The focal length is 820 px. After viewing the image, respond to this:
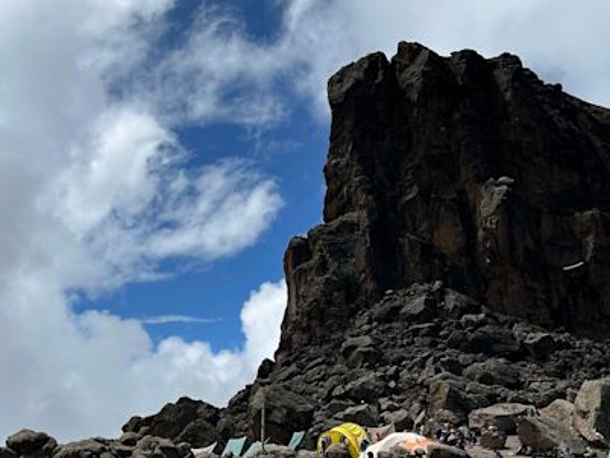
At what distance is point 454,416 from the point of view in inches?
2191

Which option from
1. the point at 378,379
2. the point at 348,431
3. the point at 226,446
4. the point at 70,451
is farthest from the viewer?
the point at 378,379

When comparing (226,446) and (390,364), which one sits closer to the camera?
(226,446)

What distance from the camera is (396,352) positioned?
260 ft

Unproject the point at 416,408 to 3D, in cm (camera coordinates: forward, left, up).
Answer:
(5831, -794, -1292)

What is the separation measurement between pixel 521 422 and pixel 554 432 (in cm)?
192

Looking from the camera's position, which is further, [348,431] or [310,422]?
[310,422]

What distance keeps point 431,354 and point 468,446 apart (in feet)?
96.6

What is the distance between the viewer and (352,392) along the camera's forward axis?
68.4 m

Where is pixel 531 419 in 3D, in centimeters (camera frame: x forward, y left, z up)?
(4834, -1335, -1131)

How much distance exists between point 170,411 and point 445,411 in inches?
894

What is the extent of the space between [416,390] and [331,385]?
10191mm

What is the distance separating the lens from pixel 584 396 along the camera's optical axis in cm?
5662

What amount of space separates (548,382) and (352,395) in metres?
16.5

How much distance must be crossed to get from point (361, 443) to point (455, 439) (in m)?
8.46

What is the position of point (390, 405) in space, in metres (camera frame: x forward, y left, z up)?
(63.55, -6.66, -13.86)

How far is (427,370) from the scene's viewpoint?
71523 mm

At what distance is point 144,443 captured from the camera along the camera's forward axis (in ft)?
133

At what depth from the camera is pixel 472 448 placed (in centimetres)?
4679

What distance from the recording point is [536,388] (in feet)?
218

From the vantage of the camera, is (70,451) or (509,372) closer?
(70,451)

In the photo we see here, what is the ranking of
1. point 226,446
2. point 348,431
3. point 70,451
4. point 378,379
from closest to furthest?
point 70,451 → point 348,431 → point 226,446 → point 378,379

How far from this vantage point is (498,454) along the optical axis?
140 feet
